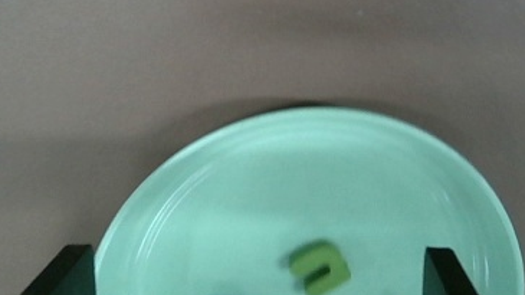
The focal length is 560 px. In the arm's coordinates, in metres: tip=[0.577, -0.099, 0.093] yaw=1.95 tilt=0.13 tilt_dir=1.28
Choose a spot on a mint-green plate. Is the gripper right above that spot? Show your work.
Mint-green plate: at (278, 182)
Spot straight below the gripper: (251, 170)
Gap right in the picture ≈ 0.012 m
Gap up in the picture ≈ -0.007 m
Picture right, in the arm's axes = (cos(yaw), sin(yaw)) = (cos(1.95), sin(1.95)) = (-0.370, 0.929)
Picture up, in the arm's axes = (-sin(yaw), cos(yaw)) = (-0.929, -0.370)
Move = gap right × picture right + gap up × picture up = 0.012 × (-0.370, 0.929) + (-0.007) × (-0.929, -0.370) = (0.002, 0.014) m
New position = tip + move = (0.577, -0.099) + (0.002, 0.014) = (0.579, -0.085) m
Length of the move = √(0.002² + 0.014²) = 0.014 m
Lined up (within 0.02 m)? 0.014 < 0.02, so yes
